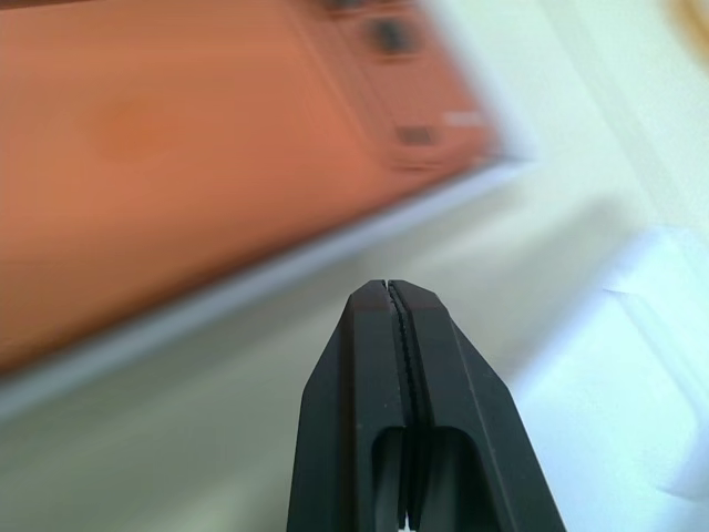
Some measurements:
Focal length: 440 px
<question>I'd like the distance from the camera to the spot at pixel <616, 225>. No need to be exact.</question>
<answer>It's about 18 cm away.</answer>
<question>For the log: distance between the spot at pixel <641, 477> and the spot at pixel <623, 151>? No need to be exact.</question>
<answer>My estimate is 14 cm.</answer>
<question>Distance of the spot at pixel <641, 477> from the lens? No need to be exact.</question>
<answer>Its depth is about 14 cm.</answer>
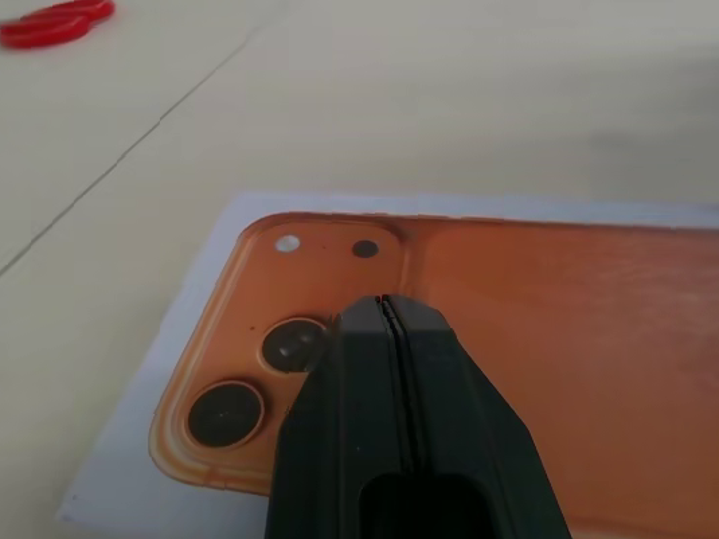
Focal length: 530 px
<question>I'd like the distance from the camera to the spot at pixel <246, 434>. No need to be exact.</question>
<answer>It's about 9 cm away.</answer>
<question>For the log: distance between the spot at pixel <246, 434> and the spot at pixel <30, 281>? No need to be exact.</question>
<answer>My estimate is 12 cm.</answer>
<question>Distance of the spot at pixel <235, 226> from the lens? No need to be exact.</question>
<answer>Its depth is about 15 cm.</answer>
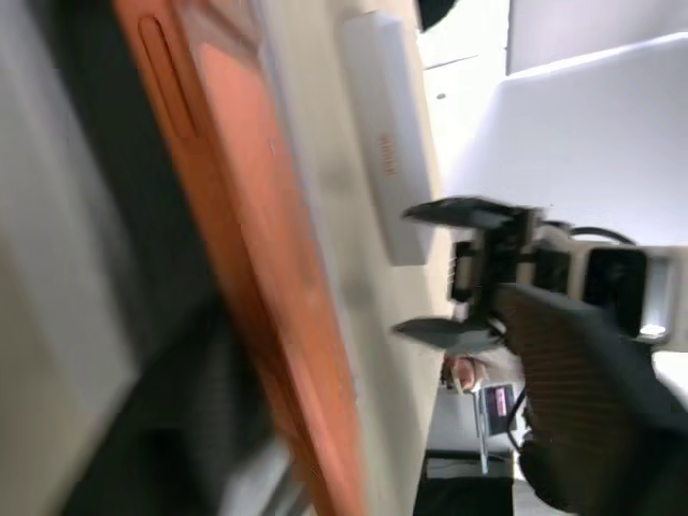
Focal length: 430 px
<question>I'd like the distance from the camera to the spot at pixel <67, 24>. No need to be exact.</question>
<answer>It's about 9 cm away.</answer>
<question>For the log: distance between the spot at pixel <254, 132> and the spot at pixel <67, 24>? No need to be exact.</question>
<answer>My estimate is 5 cm.</answer>
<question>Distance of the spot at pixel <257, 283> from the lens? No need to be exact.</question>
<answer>Its depth is about 8 cm.</answer>
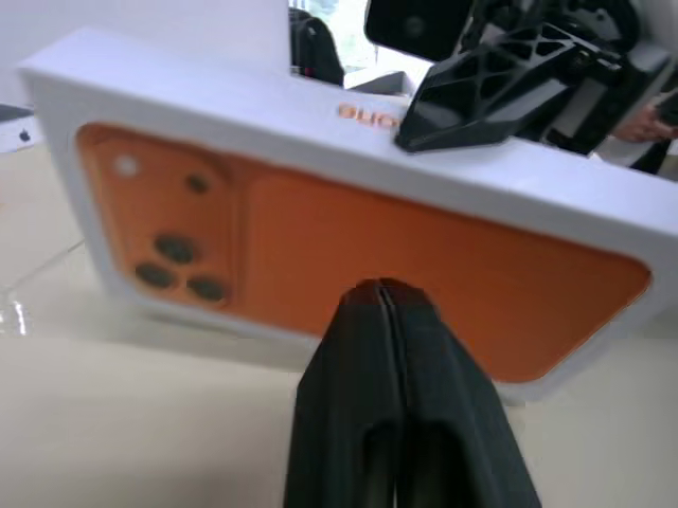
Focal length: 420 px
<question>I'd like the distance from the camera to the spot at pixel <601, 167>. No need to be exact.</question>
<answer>It's about 12 cm away.</answer>
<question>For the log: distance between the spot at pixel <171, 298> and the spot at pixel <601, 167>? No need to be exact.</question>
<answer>My estimate is 16 cm.</answer>
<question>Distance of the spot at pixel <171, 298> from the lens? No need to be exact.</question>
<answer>Its depth is about 17 cm.</answer>
